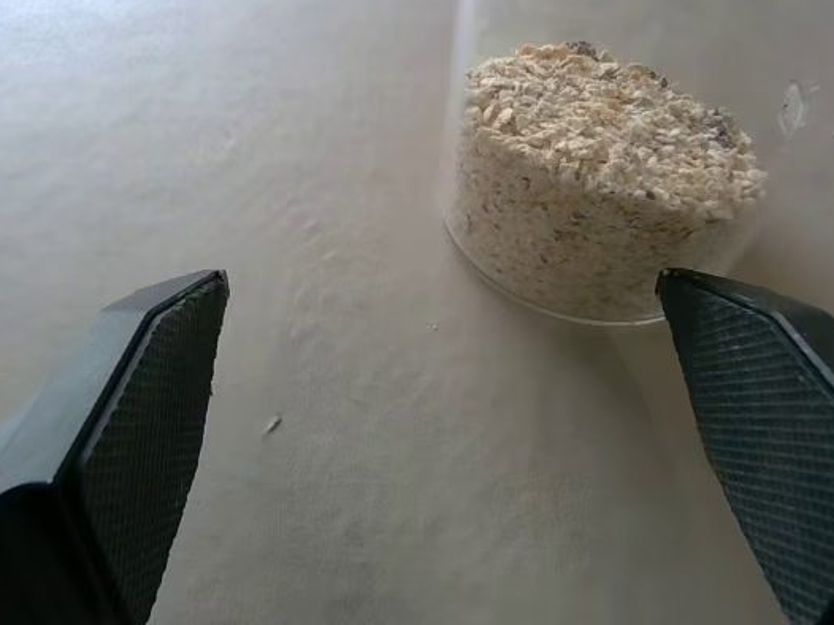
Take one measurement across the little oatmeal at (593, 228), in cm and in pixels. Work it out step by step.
Actual span ≈ 5.5 cm
Opposite edges: (572, 319), (632, 62)
Span in pixels = √((632 − 572)² + (319 − 62)²) = 264 px
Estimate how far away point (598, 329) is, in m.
0.123
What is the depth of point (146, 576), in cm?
6.8
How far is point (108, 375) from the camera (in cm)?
6.6
